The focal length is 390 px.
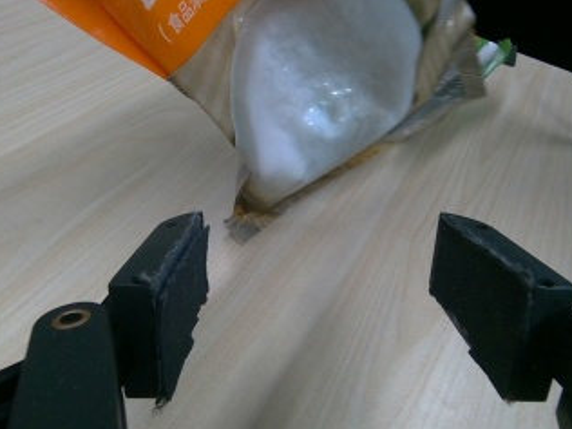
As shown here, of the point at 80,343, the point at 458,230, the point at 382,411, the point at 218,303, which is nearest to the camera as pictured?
the point at 80,343

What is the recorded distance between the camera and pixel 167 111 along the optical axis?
0.25 meters

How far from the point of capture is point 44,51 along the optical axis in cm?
27.3

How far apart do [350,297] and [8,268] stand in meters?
0.15

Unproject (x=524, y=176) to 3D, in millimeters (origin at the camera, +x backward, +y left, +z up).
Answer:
(-255, -155, 25)

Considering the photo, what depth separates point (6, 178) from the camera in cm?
19.7

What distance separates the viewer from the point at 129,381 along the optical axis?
0.07 meters

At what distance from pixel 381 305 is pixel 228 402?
0.08 meters

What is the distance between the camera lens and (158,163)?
218 millimetres

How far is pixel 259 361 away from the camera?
0.15 m

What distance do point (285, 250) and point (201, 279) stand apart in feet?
0.32

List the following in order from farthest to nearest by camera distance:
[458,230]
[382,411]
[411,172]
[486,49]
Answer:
[486,49]
[411,172]
[382,411]
[458,230]

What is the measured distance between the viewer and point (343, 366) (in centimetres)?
15.8

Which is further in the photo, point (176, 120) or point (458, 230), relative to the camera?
point (176, 120)

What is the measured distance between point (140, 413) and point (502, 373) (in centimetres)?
11.8

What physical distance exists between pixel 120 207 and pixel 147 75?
0.12m

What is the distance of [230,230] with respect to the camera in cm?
19.5

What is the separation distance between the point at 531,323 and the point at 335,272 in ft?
0.40

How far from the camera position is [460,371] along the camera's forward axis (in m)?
0.16

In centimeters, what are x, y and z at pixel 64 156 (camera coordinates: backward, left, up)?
(-21.2, 12.1, 3.2)

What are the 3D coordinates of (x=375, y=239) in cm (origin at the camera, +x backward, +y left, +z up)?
(-20.3, -4.6, -1.3)

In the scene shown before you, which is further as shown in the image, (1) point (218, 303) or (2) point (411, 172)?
(2) point (411, 172)

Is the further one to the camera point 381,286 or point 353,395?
point 381,286
